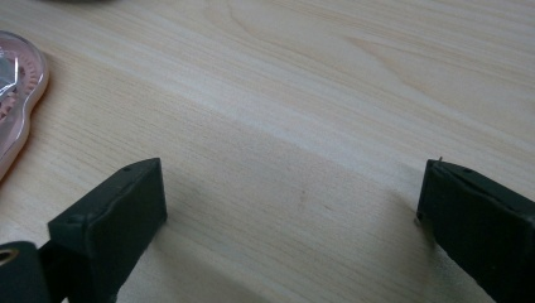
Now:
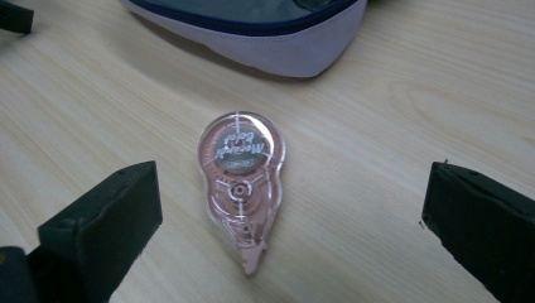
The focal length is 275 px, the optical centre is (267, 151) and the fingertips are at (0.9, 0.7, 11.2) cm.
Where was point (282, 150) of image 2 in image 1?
[37, 78]
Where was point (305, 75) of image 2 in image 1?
out of view
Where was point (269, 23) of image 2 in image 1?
out of view
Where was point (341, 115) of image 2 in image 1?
[140, 33]
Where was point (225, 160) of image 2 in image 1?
out of view
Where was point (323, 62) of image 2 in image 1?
out of view
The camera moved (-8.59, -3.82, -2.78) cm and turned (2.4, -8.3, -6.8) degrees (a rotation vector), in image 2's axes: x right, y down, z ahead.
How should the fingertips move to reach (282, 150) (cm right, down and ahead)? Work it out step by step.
Same point in image 1: (37, 78)
Lens distortion: small
Corrected for the turn = (37, 78) rotated by (-2.4, 8.3, 6.8) degrees = (108, 75)
Disparity in x = 108 − 282 = -174 px
Pixels from centre = 108 − 267 = -159 px
Depth = (focal length × move right − pixels from centre × move ahead) ÷ disparity = (275 × (-8.59) − (-159) × (-2.78)) ÷ (-174) = (-2362.25 − 442.02) ÷ (-174) = -2804.27 ÷ (-174) = 16.1 cm
Right of the camera = (x − centre x) × depth ÷ focal length = (282 − 267) × 16.1 ÷ 275 = 0.9 cm
Down from the camera = (y − centre y) × depth ÷ focal length = (150 − 151) × 16.1 ÷ 275 = -0.1 cm
Offset = (right, down, depth) − fingertips = (0.9, -0.1, 16.1) − (0.9, 0.7, 11.2) = (0.0, -0.8, 4.9) cm
Between the fingers? no
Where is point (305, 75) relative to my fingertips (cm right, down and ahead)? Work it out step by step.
Same point in image 1: out of view, so can't triangulate
Depth ≈ 18.6 cm
Right of the camera = (x − centre x) × depth ÷ focal length = (305 − 267) × 18.6 ÷ 275 = 2.6 cm
Down from the camera = (y − centre y) × depth ÷ focal length = (75 − 151) × 18.6 ÷ 275 = -5.1 cm
Offset = (right, down, depth) − fingertips = (2.6, -5.1, 18.6) − (0.9, 0.7, 11.2) = (1.7, -5.8, 7.4) cm
Between the fingers? no
